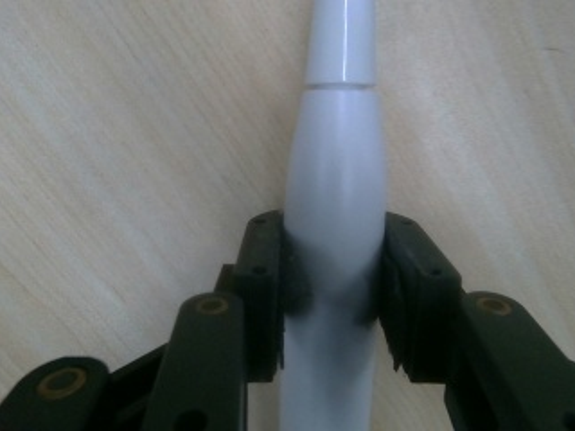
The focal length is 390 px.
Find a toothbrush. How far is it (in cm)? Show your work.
Position in the image: (336, 171)
Edges: (284, 214), (383, 216)
Size in the image = sqrt((383 - 284)^2 + (216 - 214)^2) = 99 px
True size: about 2.1 cm
Distance = focal length * true size / size in the image = 390 * 2.1 / 99 = 8.3 cm
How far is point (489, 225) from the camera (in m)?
0.113
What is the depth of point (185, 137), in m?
0.106
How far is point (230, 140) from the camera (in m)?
0.107
